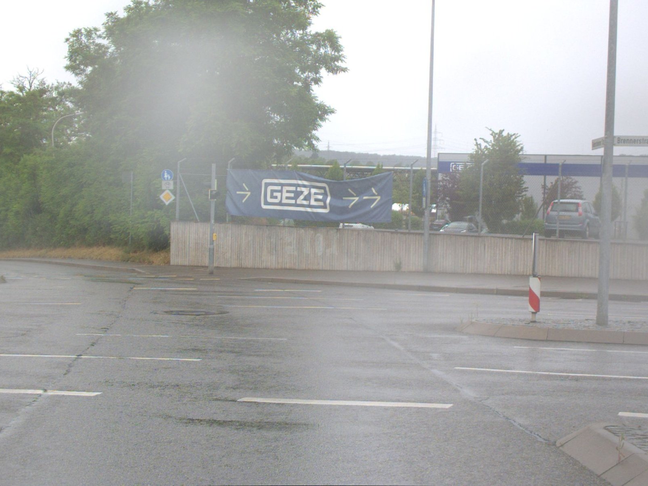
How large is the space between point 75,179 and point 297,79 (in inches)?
1103

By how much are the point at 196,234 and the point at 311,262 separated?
538 centimetres

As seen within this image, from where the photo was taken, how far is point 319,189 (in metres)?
43.0

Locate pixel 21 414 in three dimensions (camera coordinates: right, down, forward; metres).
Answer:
(-2.39, 1.35, 10.96)

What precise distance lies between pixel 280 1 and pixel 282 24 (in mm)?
1049

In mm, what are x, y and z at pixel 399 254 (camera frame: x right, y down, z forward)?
(2193, 325, 40631)

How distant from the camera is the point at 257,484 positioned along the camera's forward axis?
807 cm

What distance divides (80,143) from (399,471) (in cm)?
6594

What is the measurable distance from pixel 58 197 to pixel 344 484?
69.2 m

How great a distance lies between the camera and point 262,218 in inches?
1943

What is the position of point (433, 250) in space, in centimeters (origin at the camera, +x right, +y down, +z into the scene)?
(314, 20, 3984)

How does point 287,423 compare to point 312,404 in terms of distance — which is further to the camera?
point 312,404

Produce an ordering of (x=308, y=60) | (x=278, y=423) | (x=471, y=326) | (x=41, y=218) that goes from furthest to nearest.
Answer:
(x=41, y=218) > (x=308, y=60) > (x=471, y=326) > (x=278, y=423)

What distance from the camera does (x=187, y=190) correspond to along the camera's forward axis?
1867 inches

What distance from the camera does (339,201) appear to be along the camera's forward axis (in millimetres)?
42330

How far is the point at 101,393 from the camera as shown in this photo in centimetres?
1255

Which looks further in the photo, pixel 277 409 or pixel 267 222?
pixel 267 222

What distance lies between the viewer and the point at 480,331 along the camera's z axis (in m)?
19.7

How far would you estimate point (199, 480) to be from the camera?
320 inches

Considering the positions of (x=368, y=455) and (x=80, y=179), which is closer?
(x=368, y=455)

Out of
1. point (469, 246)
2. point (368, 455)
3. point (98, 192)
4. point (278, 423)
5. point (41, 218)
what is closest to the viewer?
point (368, 455)

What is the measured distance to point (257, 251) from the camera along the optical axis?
1758 inches

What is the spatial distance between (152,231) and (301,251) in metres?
13.6
